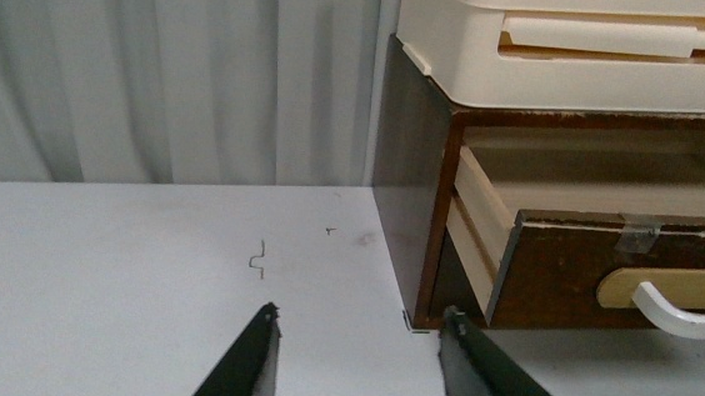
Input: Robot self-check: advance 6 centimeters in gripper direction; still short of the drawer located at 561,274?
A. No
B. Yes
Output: B. Yes
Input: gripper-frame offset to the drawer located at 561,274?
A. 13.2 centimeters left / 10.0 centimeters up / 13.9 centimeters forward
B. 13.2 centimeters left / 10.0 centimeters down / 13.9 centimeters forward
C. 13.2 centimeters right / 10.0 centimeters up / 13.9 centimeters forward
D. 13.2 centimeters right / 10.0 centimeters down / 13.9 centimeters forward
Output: D. 13.2 centimeters right / 10.0 centimeters down / 13.9 centimeters forward
